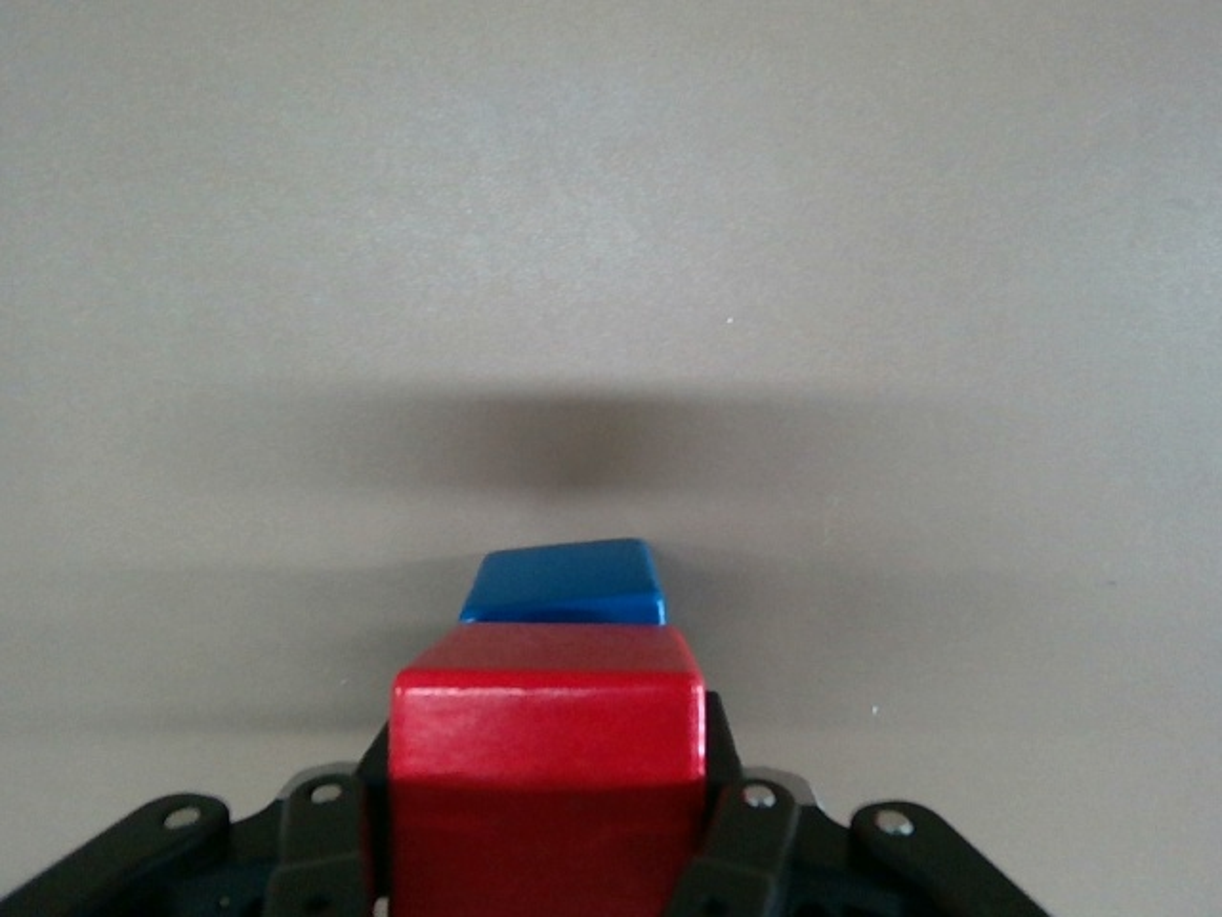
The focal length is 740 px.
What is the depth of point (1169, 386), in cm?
22.3
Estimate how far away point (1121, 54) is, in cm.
20.5
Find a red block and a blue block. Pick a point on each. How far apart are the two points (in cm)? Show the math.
Red block: at (548, 740), depth ≈ 11.4 cm
Blue block: at (587, 581), depth ≈ 18.9 cm
Difference across the image ≈ 1.3 cm
Depth difference = 18.9 - 11.4 = 7.5 cm
Total distance = sqrt(difference across the image^2 + depth difference^2) = sqrt(1.3^2 + 7.5^2) = 7.6 cm
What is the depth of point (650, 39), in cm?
19.8
